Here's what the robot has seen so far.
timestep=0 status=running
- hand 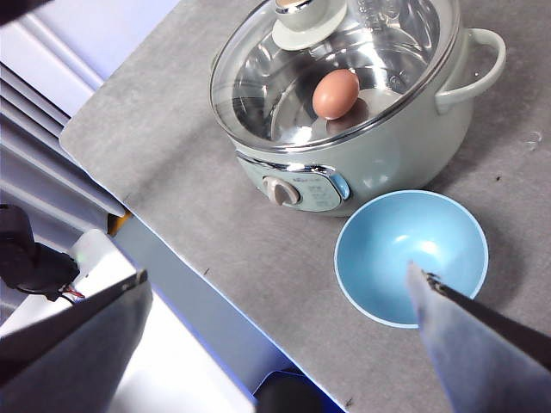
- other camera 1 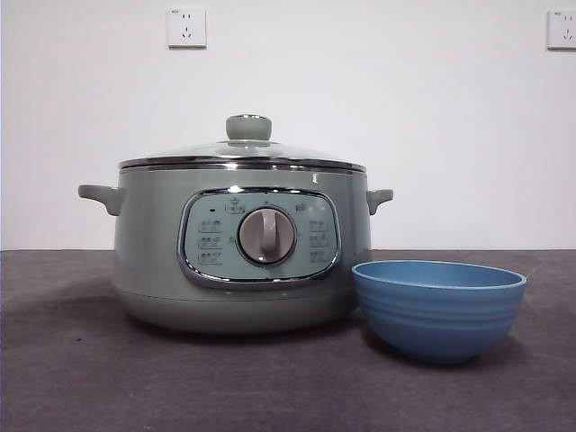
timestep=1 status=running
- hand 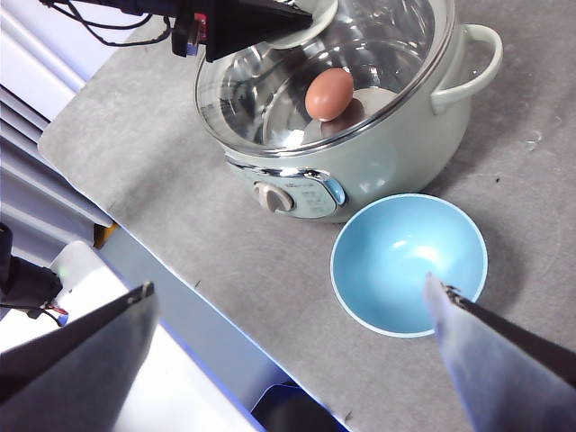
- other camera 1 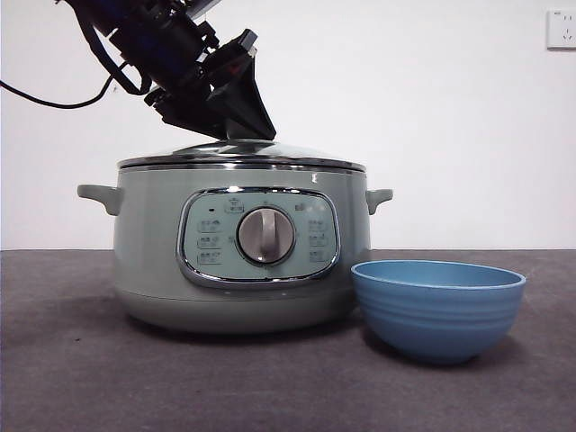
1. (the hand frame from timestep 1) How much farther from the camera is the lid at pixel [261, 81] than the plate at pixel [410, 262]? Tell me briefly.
0.066 meters farther.
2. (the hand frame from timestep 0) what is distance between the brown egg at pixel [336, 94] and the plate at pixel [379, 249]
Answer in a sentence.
It comes to 0.161 meters.
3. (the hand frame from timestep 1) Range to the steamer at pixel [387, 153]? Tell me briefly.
Approximately 0.321 meters.
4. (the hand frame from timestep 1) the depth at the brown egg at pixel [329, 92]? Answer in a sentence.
It's 0.392 meters away.
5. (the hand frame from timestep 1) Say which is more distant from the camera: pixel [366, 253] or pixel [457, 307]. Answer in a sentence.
Pixel [366, 253] is the more distant one.
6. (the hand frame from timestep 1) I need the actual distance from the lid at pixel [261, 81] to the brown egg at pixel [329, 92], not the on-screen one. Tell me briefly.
Around 0.084 meters, point to point.
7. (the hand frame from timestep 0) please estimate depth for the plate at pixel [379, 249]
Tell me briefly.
Close to 0.373 meters.
